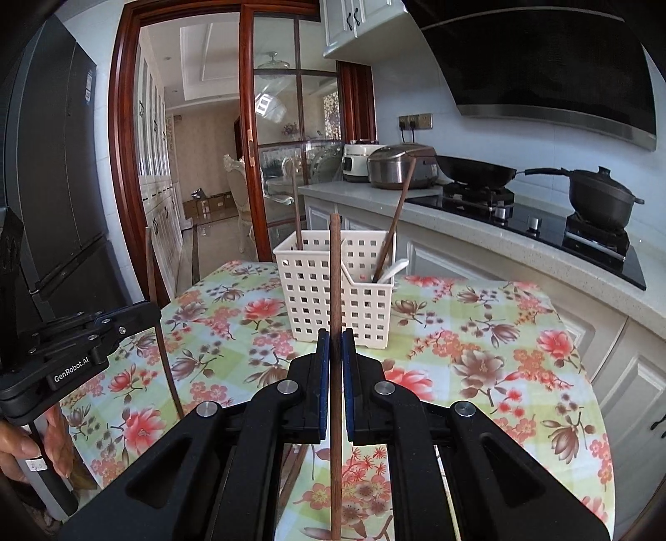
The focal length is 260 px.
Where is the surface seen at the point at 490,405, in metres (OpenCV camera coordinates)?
(0.187, 0.157, 0.240)

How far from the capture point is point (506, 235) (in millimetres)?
494

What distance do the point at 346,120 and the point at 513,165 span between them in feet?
3.66

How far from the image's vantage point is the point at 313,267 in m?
0.31

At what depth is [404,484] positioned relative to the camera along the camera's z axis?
43 millimetres

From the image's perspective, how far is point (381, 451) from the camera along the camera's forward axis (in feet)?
0.70

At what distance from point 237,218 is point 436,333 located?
15.484 feet

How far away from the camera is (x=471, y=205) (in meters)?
0.75

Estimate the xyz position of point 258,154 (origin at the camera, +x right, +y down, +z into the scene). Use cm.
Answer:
(-45.0, -70.6, 134.6)

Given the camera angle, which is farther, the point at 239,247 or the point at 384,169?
the point at 239,247

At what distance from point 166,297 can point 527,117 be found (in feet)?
6.80

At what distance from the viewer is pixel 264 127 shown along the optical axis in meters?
1.33

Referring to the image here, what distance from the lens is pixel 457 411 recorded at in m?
0.07

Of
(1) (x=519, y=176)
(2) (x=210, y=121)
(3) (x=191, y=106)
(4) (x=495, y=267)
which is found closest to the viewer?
(4) (x=495, y=267)

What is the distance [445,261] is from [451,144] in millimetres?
788

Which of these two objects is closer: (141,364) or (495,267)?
(141,364)

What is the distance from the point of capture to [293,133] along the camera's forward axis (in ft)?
4.70
